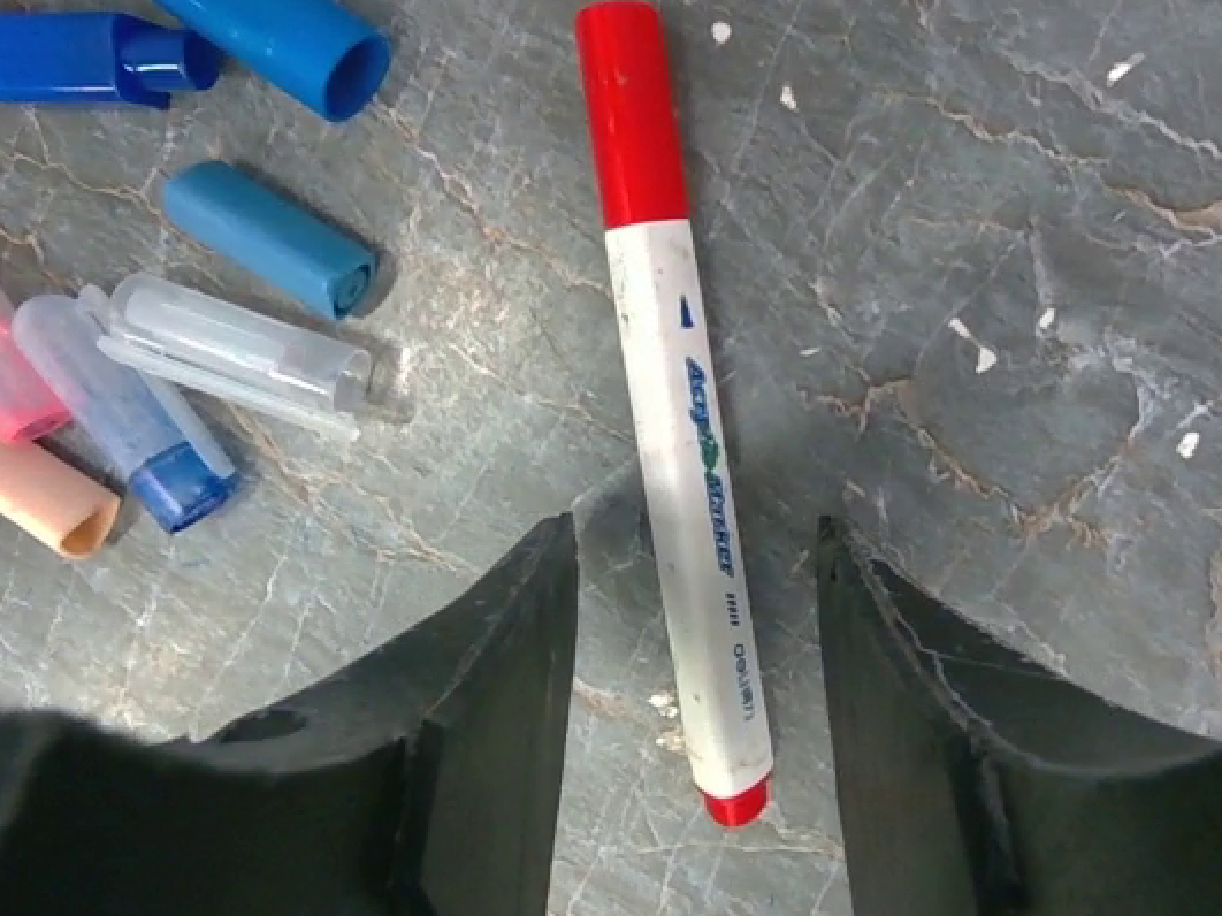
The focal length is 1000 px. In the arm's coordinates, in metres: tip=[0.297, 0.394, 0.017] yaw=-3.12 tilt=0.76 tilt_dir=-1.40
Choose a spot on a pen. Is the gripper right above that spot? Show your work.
Pen: at (622, 47)
Spot straight below the gripper: (697, 536)
Offset right in the image: about -0.010 m
Offset up in the image: about 0.069 m
Image right, in the arm's axes = (cos(yaw), sin(yaw)) = (cos(-3.12), sin(-3.12)) = (-1.000, -0.022)
Image up, in the arm's axes = (-sin(yaw), cos(yaw)) = (0.022, -1.000)
Move = offset right * image right + offset up * image up = -0.010 * (-1.000, -0.022) + 0.069 * (0.022, -1.000) = (0.012, -0.069) m
Target = tip + move = (0.297, 0.394) + (0.012, -0.069) = (0.309, 0.325) m
Length of the move = sqrt(0.012^2 + (-0.069)^2) = 0.070 m
Lined up (within 0.02 m)? 0.070 >= 0.02, so no
